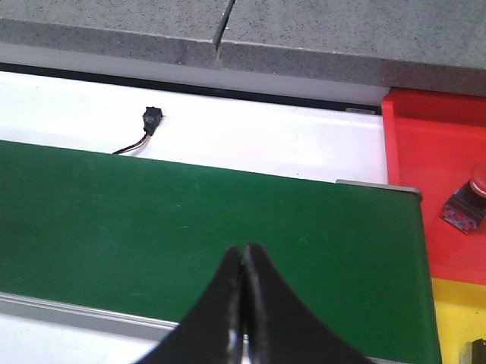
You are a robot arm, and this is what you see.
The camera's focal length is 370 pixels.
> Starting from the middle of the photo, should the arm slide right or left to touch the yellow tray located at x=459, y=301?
Right.
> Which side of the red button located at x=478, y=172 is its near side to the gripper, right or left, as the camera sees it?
Left.
